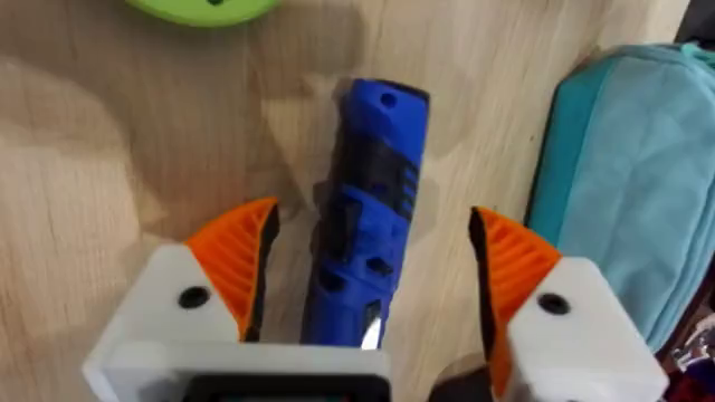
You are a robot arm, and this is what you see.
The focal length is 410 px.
I'm wondering how far the point at column 457, row 163 is from the point at column 183, row 85. In cm, please. 16.4 cm.
What distance separates the point at column 37, row 211 from the camera? In cm, please. 16.4 cm.
How far off is the point at column 569, row 285 from whoever took this picture? In cm, please. 14.8 cm.
Which is at a greater distance from the camera, the point at column 250, row 289 or the point at column 369, row 70? The point at column 369, row 70.
Compute the depth of the point at column 457, row 163 in camera coordinates. In cm, please. 25.9 cm.
Find the depth of the point at column 183, row 85. In cm, please. 17.0 cm.
